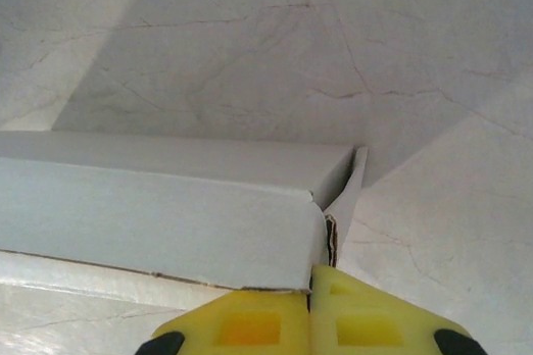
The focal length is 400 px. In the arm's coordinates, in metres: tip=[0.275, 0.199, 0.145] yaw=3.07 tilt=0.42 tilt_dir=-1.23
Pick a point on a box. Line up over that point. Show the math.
Box: at (153, 218)
Where the gripper would land: (349, 183)
Offset right in the image ≈ -0.034 m
Offset up in the image ≈ 0.017 m, ignoring height (the point only appears below the landing spot because of the viewpoint)
Image right, in the arm's axes = (cos(yaw), sin(yaw)) = (cos(3.07), sin(3.07)) = (-0.997, 0.072)
Image up, in the arm's axes = (-sin(yaw), cos(yaw)) = (-0.072, -0.997)
Move = offset right × image right + offset up × image up = -0.034 × (-0.997, 0.072) + 0.017 × (-0.072, -0.997) = (0.033, -0.019) m
Goal = tip + move = (0.275, 0.199) + (0.033, -0.019) = (0.308, 0.180) m
Length of the move = √(0.033² + (-0.019)²) = 0.038 m
Already lined up (within 0.02 m)? 0.038 ≥ 0.02, so no
